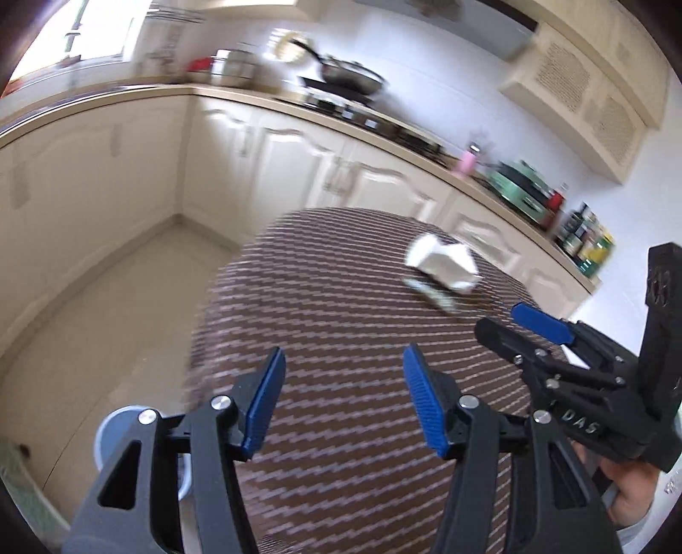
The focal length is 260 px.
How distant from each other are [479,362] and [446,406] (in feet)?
0.707

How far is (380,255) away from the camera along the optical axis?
0.344 metres

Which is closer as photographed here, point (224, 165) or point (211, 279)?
point (224, 165)

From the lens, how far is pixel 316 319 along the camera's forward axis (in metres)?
0.223

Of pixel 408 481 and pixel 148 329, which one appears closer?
pixel 408 481

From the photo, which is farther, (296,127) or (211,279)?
(211,279)

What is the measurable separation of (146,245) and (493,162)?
1.894 meters

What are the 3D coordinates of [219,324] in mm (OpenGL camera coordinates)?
(-99, -32, -192)

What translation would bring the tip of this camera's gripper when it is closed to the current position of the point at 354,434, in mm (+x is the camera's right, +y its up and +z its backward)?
(8, -66, -25)

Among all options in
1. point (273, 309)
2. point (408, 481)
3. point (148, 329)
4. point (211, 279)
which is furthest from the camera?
point (211, 279)

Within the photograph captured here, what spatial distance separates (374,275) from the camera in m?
0.306

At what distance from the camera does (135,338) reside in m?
0.748

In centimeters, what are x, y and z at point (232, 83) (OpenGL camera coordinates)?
(-62.0, 112.5, -105.2)

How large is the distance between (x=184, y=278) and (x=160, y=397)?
0.580m

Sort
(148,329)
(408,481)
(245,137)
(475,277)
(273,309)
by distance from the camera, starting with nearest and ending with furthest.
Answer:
(408,481) < (273,309) < (475,277) < (148,329) < (245,137)

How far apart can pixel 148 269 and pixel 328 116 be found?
3.408ft

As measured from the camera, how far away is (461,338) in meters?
0.275

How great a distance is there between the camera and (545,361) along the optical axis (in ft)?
0.344

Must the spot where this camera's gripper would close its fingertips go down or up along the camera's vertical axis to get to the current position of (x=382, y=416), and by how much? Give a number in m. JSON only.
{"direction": "down", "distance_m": 0.061}

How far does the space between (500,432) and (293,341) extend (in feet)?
0.530

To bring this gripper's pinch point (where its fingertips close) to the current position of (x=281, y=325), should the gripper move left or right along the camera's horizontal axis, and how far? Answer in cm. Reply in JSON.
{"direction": "left", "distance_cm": 5.0}

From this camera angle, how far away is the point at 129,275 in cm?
91.6

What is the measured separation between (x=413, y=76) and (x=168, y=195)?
142.4cm

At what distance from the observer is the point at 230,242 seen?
1251 millimetres

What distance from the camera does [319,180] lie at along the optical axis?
3.099 ft

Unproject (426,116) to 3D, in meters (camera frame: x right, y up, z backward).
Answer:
(0.436, 0.880, -1.127)

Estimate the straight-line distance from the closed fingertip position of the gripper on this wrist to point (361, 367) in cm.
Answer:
7.9
